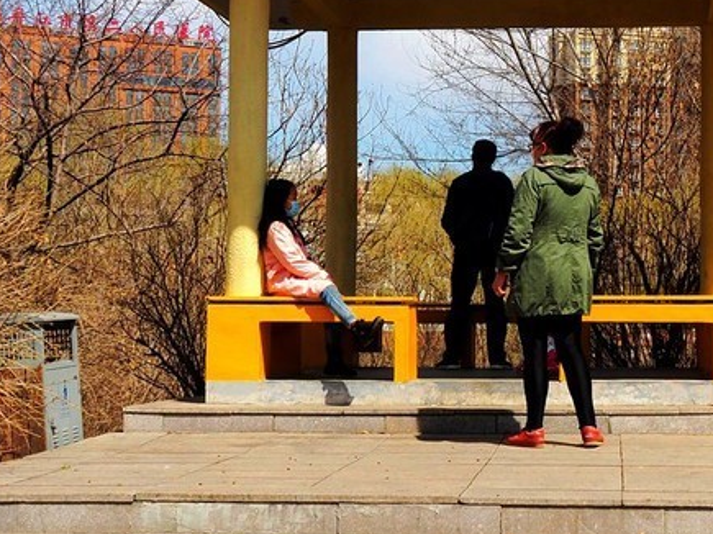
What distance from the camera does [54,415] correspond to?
9443mm

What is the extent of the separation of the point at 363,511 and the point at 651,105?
1038 cm

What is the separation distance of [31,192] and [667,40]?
792 centimetres

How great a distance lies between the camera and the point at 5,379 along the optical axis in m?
9.15

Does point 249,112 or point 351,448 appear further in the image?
point 249,112

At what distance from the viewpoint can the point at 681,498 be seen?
549cm

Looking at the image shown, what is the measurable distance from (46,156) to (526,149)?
6303 millimetres

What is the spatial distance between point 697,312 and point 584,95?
841cm

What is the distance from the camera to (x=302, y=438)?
26.1ft

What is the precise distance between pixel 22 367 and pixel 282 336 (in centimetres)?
170

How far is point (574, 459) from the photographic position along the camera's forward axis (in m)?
6.74

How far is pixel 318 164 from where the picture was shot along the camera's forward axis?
17963mm

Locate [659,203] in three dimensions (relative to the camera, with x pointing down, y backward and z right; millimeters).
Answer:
(-712, -14622, 3422)

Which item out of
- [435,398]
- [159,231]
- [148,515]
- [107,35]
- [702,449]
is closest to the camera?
[148,515]

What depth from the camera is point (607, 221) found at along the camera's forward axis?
14573 millimetres

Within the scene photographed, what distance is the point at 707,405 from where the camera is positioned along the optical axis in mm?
7853

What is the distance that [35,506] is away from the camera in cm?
606

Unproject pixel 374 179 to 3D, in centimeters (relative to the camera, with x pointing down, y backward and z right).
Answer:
(-136, -2048, 30)

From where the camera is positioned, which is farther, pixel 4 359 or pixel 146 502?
pixel 4 359

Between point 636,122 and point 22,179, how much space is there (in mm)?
6833

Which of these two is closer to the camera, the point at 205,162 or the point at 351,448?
the point at 351,448

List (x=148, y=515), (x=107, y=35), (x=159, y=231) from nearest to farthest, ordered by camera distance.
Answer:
(x=148, y=515)
(x=159, y=231)
(x=107, y=35)

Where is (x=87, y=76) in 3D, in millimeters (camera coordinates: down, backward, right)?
(-2327, -16638, -3192)
